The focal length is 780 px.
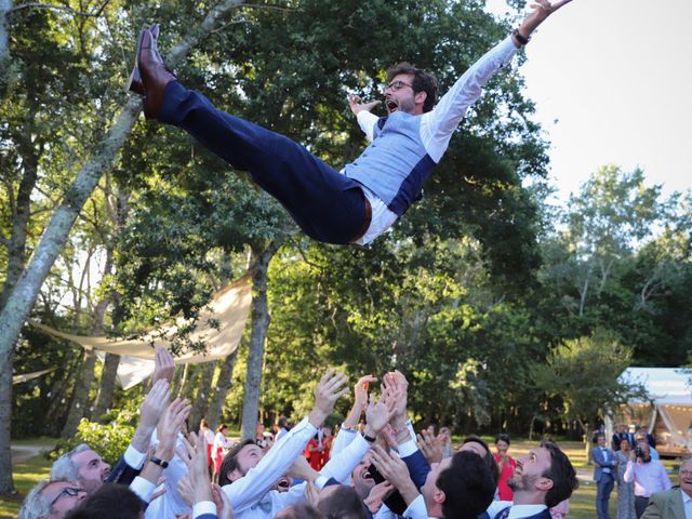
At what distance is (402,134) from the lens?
4.53 meters

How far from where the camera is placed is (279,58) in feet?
40.4

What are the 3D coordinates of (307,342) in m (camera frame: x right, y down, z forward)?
(-1.54, 3.32, 31.22)

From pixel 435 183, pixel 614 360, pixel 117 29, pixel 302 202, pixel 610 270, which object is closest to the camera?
pixel 302 202

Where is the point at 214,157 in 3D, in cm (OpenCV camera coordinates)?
(-216, -168, 1280)

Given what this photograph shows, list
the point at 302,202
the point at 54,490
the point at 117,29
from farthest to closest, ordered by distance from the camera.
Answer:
the point at 117,29 → the point at 302,202 → the point at 54,490

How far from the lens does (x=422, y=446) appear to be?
4770 mm

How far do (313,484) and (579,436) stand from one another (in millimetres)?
41413

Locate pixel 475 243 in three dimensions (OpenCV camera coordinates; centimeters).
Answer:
(444, -54, 2673)

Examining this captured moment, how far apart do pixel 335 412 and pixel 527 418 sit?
62.0ft

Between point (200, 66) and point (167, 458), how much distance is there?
10.6 metres

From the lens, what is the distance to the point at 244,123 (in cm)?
381

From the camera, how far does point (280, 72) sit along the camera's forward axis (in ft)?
40.7

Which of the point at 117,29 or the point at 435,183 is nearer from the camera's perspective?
the point at 117,29

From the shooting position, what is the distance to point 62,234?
9.56 meters

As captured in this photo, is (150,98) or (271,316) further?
(271,316)

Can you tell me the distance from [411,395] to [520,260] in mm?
16675

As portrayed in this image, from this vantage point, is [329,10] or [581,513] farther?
[581,513]

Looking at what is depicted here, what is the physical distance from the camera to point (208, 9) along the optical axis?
11.2 meters

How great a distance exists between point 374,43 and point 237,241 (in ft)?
12.3

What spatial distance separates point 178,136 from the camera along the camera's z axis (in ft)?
41.4

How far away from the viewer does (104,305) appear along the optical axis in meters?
21.1

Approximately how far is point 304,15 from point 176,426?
1017 centimetres
